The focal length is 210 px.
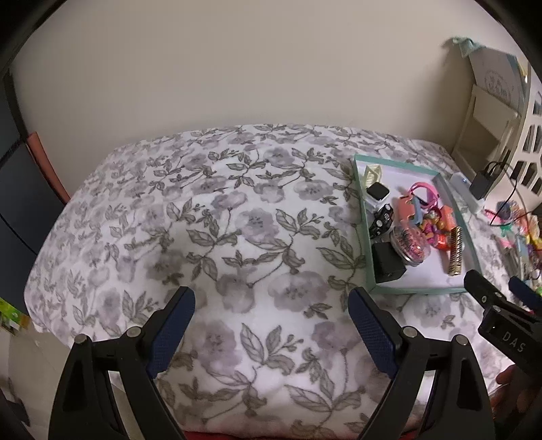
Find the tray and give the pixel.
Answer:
(360, 216)

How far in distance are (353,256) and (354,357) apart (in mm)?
148

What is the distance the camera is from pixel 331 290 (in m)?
0.26

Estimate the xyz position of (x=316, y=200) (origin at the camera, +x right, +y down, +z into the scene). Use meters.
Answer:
(0.083, -0.058, 0.364)

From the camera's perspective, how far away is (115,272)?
0.30 m

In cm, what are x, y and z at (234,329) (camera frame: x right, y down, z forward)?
(-4.4, 12.2, 24.1)

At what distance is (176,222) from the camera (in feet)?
1.17

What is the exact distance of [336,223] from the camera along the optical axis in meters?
0.33

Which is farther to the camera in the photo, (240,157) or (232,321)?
(240,157)

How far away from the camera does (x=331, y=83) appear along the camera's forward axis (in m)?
0.46

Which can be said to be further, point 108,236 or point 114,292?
point 108,236

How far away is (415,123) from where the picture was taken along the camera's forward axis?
0.48 meters

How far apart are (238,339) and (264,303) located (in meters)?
0.06

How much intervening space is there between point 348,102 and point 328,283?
1.716ft

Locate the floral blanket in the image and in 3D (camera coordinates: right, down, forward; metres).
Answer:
[220, 220], at (-0.086, -0.022, 0.353)

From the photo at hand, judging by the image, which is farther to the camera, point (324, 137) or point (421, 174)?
point (324, 137)

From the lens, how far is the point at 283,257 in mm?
301

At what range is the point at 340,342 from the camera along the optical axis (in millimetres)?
221

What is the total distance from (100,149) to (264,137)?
797 mm
